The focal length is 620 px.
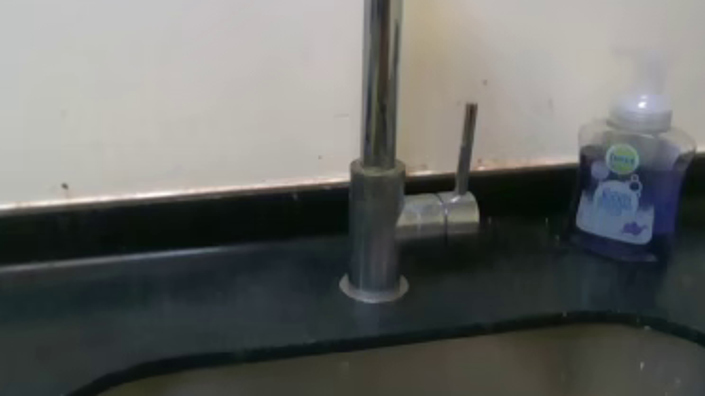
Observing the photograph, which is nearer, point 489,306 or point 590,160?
point 489,306

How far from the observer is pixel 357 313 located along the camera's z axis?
404 mm

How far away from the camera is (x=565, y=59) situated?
1.729 ft

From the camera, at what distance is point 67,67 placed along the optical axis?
434 mm

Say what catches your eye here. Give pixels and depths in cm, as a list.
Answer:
- soap bottle [633,179]: 47.6 cm
- faucet [374,93]: 37.5 cm

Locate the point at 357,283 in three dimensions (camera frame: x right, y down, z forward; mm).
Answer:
(2, 59, 428)

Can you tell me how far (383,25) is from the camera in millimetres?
361

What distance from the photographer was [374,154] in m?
0.397

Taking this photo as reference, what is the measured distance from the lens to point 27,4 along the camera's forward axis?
0.412 m

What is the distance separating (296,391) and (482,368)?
116 millimetres

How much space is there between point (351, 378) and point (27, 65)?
314 millimetres

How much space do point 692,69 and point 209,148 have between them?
416 mm

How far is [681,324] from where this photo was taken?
0.404m

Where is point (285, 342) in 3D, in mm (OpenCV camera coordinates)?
(-42, 88, 375)

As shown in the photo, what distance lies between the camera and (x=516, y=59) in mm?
517

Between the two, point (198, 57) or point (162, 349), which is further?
point (198, 57)

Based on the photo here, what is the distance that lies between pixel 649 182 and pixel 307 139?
0.257m

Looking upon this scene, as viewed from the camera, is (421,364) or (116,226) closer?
(421,364)
